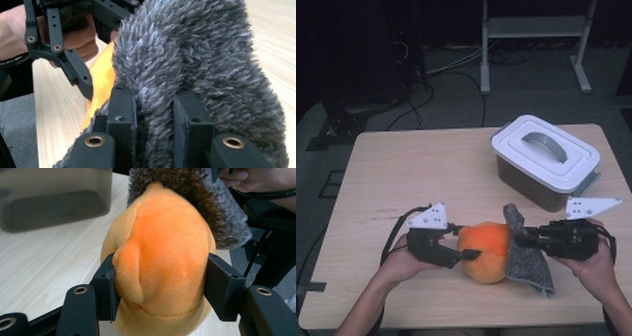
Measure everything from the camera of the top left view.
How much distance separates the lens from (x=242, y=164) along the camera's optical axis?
6.2 centimetres

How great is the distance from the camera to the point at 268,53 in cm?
37.2

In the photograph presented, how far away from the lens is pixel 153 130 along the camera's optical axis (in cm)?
8.8

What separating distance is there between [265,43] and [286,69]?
0.067m

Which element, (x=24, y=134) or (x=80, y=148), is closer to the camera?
(x=80, y=148)

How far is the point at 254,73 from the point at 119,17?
14.6 centimetres

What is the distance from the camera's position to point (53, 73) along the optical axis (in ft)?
1.499

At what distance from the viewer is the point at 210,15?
0.095 meters

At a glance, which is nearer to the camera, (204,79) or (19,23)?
(204,79)

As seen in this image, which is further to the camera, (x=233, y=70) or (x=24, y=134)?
(x=24, y=134)

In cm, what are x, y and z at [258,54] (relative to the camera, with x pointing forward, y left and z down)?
(37.5, -15.9, -4.3)

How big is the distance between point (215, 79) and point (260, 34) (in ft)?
1.179

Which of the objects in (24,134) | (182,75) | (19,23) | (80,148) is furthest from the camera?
(24,134)

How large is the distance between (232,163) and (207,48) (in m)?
0.047

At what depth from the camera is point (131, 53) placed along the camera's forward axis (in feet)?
0.301

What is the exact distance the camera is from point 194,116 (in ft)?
0.255

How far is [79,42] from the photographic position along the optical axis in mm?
256

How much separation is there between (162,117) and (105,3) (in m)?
0.163

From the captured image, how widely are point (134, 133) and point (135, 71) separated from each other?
0.026 m

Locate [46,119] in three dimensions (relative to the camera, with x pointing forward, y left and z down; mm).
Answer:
(358, 152, 53)

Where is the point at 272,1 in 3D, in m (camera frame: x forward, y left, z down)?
(0.496, -0.236, -0.157)

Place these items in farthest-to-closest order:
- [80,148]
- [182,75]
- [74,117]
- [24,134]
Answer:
[24,134], [74,117], [182,75], [80,148]

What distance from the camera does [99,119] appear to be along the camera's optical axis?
0.291 feet
